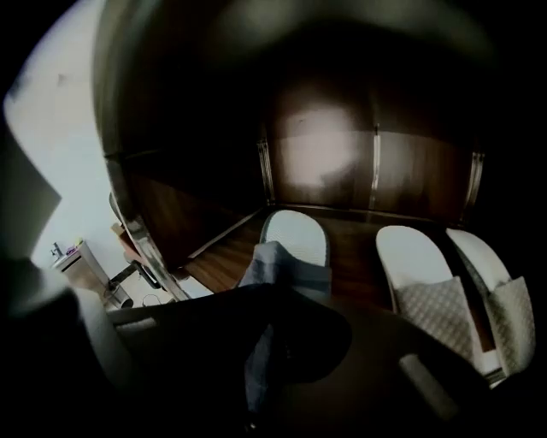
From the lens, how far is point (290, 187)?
45.7 centimetres

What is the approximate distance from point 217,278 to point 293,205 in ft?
1.154

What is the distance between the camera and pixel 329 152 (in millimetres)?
341

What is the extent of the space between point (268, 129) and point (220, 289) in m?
0.480

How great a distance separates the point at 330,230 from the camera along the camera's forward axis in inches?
11.42

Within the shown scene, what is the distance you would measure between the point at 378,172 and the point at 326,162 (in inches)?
6.03

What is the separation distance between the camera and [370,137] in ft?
0.875

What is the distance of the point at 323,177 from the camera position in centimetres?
38.3

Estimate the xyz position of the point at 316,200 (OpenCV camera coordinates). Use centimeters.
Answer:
(14.4, -6.4, 42.6)

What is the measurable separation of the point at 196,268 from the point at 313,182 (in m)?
0.401

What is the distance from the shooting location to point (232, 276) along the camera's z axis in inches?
7.91

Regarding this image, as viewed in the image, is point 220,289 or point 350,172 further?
point 350,172

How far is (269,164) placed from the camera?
0.455 meters

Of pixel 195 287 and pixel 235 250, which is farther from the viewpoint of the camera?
pixel 235 250

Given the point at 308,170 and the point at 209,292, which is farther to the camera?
the point at 308,170

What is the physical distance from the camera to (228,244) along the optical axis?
0.962ft

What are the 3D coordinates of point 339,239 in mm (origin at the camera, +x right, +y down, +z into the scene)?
(138, 42, 255)

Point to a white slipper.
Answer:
(295,236)
